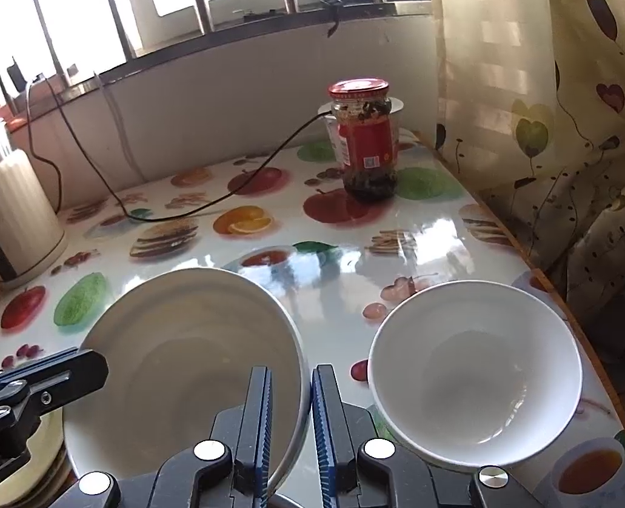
Q: I'm trying to figure out if point 222,186 or point 470,114 is closer to the camera. Which?
A: Point 470,114.
Q: As seen in the photo, which lies farther from the camera: point 300,202 or point 439,128?
A: Point 439,128.
Q: Do you think point 516,307 or point 310,292 is closer to the camera?
A: Point 516,307.
Q: What is the distance between the camera and point 86,221?
A: Approx. 55.8 cm.
Q: Point 516,307 and point 86,221: distance?
A: Approx. 63.1 cm.
Q: Tell me how far it is between point 470,114 and point 222,186.
A: Approx. 38.1 cm.
